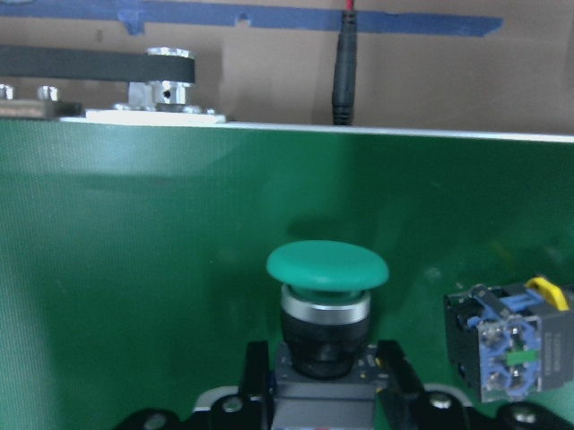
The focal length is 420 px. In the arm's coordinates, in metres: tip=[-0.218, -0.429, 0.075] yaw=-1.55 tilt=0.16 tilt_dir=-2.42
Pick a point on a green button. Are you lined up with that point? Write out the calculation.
Green button: at (327, 266)
Going straight down, the gripper lands at: (321, 365)
Gap right in the image ≈ -0.001 m
Gap up in the image ≈ 0.048 m
Image right, in the arm's axes = (cos(yaw), sin(yaw)) = (cos(-1.55), sin(-1.55)) = (0.021, -1.000)
Image up, in the arm's axes = (-sin(yaw), cos(yaw)) = (1.000, 0.021)
Move = gap right × image right + gap up × image up = -0.001 × (0.021, -1.000) + 0.048 × (1.000, 0.021) = (0.048, 0.002) m
Goal = tip + move = (-0.218, -0.429) + (0.048, 0.002) = (-0.170, -0.427) m
Distance to move = √(0.048² + 0.002²) = 0.048 m
Lined up (within 0.02 m)? 0.048 ≥ 0.02, so no
